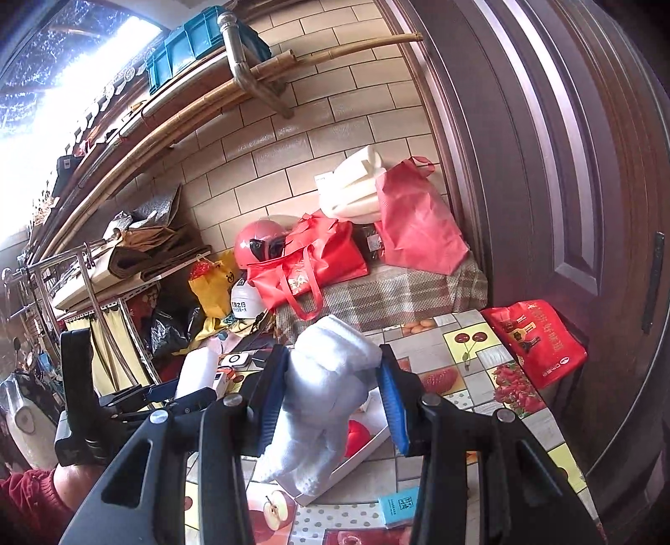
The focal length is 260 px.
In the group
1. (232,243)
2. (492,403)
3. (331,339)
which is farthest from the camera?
(232,243)

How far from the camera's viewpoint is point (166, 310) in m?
1.05

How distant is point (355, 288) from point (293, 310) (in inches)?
9.55

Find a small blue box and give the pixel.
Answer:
(398, 507)

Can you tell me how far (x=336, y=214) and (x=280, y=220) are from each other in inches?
10.78

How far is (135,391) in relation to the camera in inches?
7.81

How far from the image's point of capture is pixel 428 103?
0.70m

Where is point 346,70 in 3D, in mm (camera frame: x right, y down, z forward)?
(64, -929, 835)

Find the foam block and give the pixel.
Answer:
(197, 373)

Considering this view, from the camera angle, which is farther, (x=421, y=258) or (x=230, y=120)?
(x=230, y=120)

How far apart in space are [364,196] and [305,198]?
0.36 metres

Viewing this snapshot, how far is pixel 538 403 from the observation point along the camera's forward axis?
30.5 centimetres

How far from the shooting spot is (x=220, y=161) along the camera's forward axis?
1048mm

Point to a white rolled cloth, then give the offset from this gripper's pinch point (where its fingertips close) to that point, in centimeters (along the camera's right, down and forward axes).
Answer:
(325,398), offset (-0.4, 0.6, -4.0)

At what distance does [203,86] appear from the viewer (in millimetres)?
573

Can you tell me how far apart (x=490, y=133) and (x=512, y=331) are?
593 millimetres

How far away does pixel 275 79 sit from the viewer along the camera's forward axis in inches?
23.50

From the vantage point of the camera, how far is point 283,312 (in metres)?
0.90

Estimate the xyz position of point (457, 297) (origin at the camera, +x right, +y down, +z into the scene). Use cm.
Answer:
(37.8, 3.8, 71.4)

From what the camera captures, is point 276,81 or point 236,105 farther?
point 236,105
